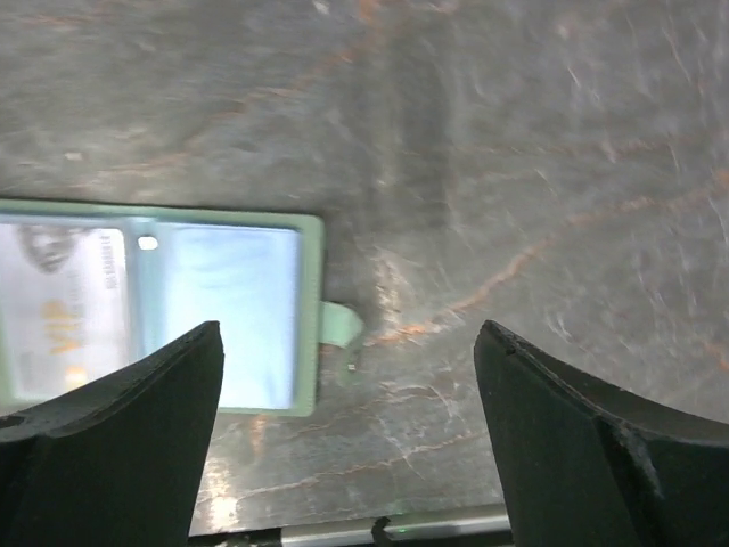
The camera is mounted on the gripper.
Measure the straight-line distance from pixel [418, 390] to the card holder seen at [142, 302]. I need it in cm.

~14.3 cm

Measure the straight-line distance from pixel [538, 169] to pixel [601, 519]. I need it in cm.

~17.7 cm

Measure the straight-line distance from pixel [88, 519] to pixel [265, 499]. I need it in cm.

~22.2 cm

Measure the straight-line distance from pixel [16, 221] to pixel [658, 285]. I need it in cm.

~30.1 cm

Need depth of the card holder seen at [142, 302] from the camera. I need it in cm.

~22.5 cm

